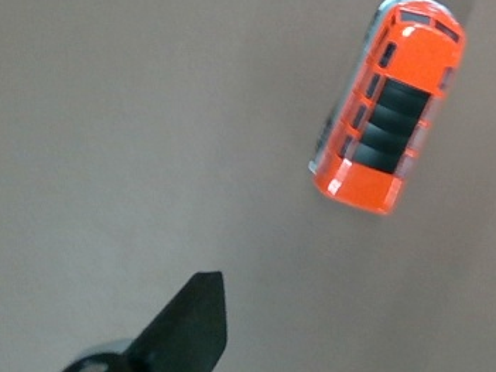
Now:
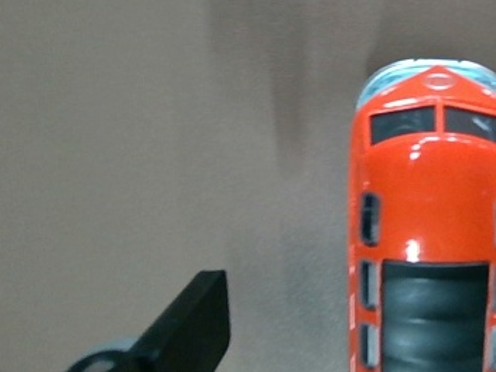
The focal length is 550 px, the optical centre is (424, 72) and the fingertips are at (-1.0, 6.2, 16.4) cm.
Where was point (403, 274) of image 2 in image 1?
[393, 86]
